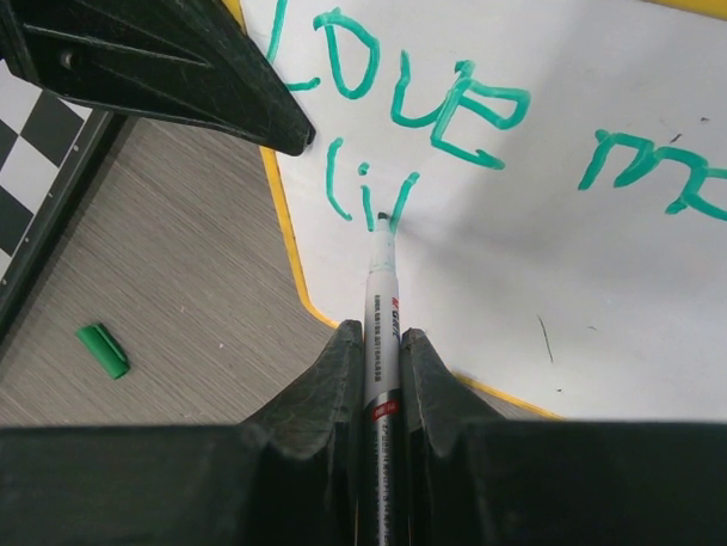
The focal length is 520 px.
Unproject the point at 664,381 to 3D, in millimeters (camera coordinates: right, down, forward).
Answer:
(117, 42, 193)

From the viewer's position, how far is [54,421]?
37.9 centimetres

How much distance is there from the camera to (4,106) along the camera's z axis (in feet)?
1.10

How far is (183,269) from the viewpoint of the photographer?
335 millimetres

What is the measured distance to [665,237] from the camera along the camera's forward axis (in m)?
0.14

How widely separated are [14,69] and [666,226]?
19.0 centimetres

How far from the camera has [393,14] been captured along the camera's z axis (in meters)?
0.12

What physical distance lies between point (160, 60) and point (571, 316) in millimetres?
158

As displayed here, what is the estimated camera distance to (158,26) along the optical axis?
14.2cm

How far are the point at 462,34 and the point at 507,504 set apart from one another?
0.11 meters

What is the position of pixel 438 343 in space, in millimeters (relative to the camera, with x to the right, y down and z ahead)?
(37, 34, 247)

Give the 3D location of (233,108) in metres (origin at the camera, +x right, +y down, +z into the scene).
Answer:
(-0.039, -0.050, 0.159)

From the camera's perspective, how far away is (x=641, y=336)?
176 mm

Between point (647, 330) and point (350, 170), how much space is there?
0.380 feet

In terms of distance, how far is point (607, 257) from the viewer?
0.500ft

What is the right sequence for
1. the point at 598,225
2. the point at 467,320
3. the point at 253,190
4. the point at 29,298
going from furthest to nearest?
the point at 29,298
the point at 253,190
the point at 467,320
the point at 598,225

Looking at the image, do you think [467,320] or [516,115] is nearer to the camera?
[516,115]

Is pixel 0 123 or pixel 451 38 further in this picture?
pixel 0 123

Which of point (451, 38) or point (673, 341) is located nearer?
point (451, 38)

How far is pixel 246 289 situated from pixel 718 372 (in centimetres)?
24.9

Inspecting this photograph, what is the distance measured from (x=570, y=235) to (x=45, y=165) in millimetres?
320

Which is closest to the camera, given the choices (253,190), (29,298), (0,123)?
(253,190)

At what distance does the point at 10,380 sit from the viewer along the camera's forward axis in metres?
0.39
